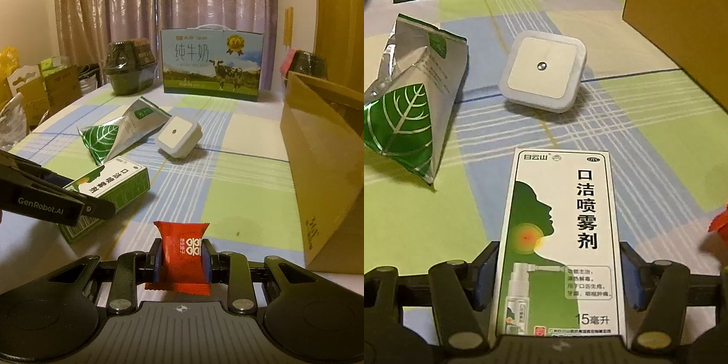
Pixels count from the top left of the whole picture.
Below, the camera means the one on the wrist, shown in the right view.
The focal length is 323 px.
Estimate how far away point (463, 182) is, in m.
0.206
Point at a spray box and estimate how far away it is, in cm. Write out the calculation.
Position in the image: (558, 237)
Opposite edges: (500, 246), (618, 239)
Span in pixels = sqrt((618 - 500)^2 + (246 - 239)^2) = 118 px
Actual span ≈ 5.2 cm
Depth = focal length * actual span / span in pixels = 323 * 5.2 / 118 = 14.2 cm
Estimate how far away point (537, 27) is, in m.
0.370
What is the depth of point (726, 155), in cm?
25.5
